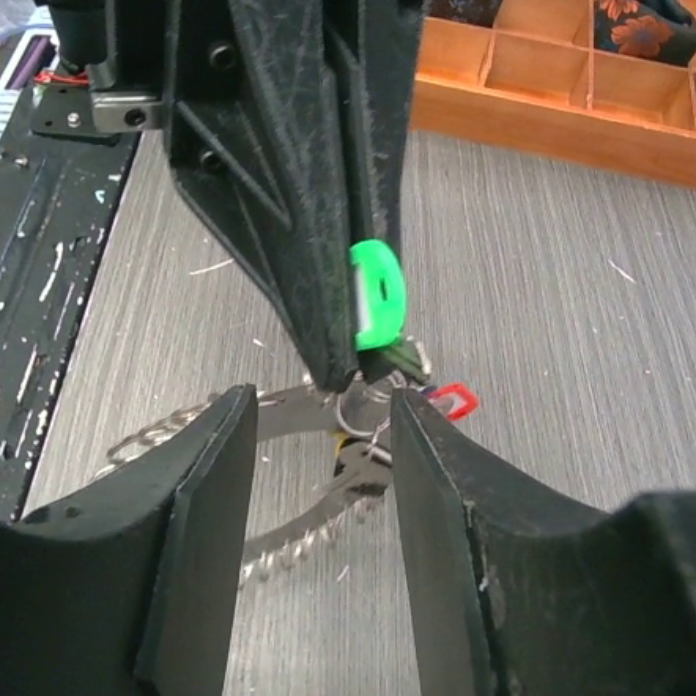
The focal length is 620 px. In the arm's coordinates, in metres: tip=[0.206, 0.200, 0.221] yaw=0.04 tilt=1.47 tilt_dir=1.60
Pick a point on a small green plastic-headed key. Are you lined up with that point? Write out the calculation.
Small green plastic-headed key: at (375, 293)
Spot straight below the gripper: (322, 400)
Offset right in the image ≈ 0.007 m
Offset up in the image ≈ 0.008 m
Image right, in the arm's axes = (cos(yaw), sin(yaw)) = (cos(0.04), sin(0.04)) = (0.999, 0.040)
Image up, in the arm's axes = (-sin(yaw), cos(yaw)) = (-0.040, 0.999)
Move = offset right × image right + offset up × image up = 0.007 × (0.999, 0.040) + 0.008 × (-0.040, 0.999) = (0.007, 0.008) m
New position = tip + move = (0.206, 0.200) + (0.007, 0.008) = (0.213, 0.208) m
Length of the move = √(0.007² + 0.008²) = 0.011 m
Lined up (within 0.02 m)? 0.011 < 0.02, so yes
